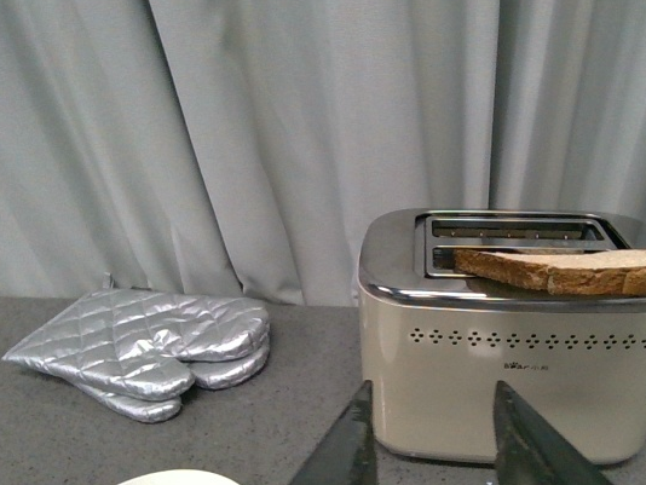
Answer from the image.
> In order to align with the bread at pixel (623, 272), should the arm translate left or right?
Right
> How far ahead of your fingertips is the bread at pixel (623, 272), counting only the way the gripper faces? Answer in inches.
Around 6 inches
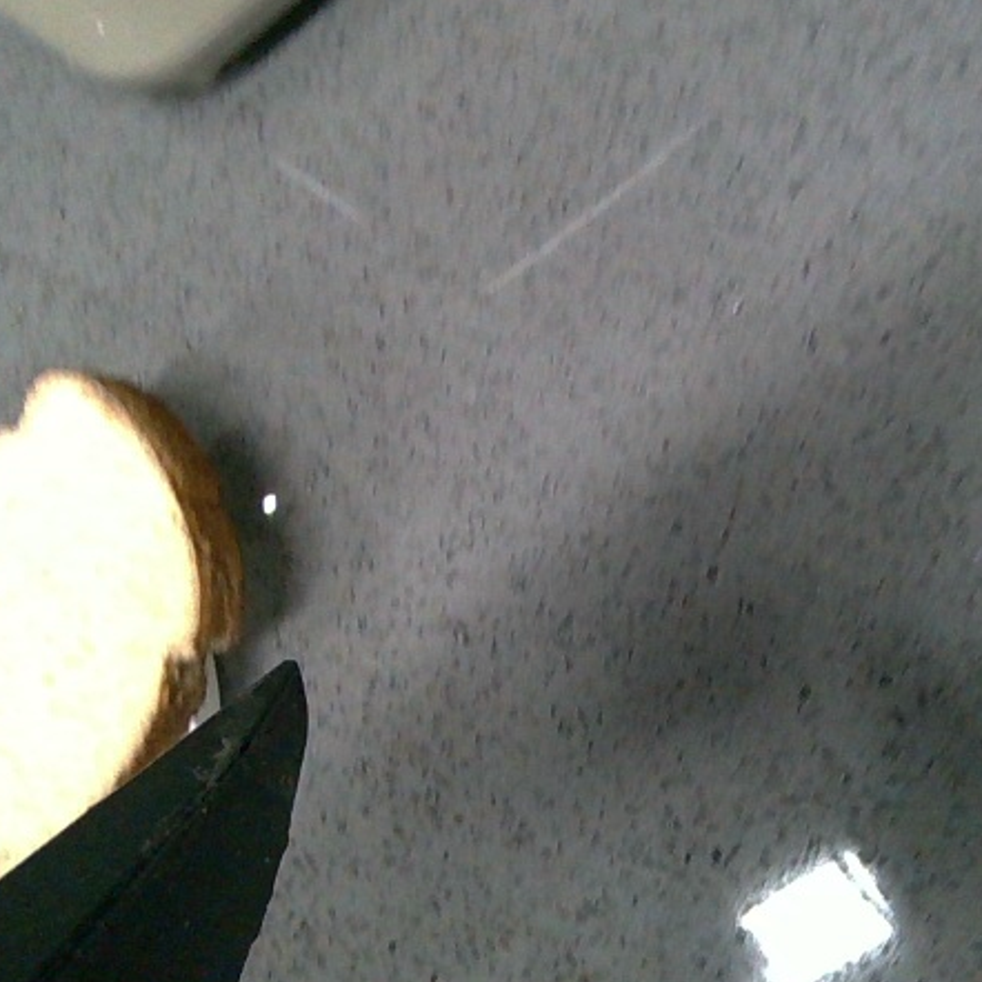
> In order to align with the bread at pixel (69, 605), should the arm translate left or right?
Left
> How far ahead of your fingertips is the bread at pixel (69, 605), counting only the way the gripper faces? Answer in inches.
Around 4 inches
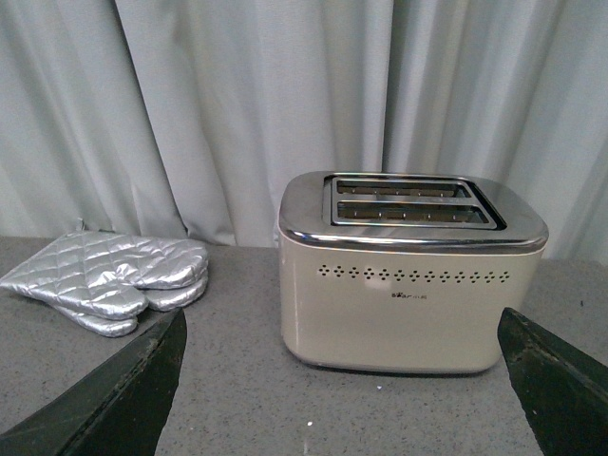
> In order to align with the beige toaster at pixel (404, 268), should the arm translate left or right?
Right
> How far ahead of your fingertips is the beige toaster at pixel (404, 268), counting only the way the gripper faces? Answer in inches.
Around 8 inches
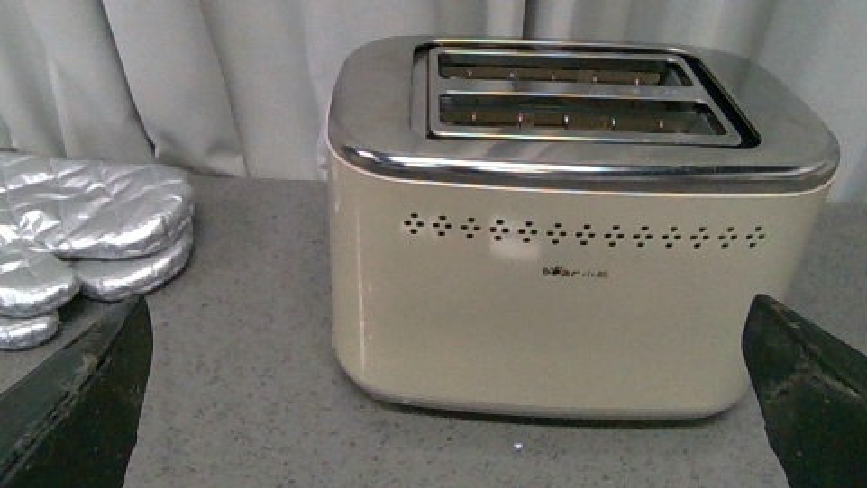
> In order to align with the beige toaster at pixel (565, 216), should the arm translate left or right?
Right
> How far ahead of your fingertips is the beige toaster at pixel (565, 216), counting only the way the gripper faces? Answer in inches.
Around 8 inches
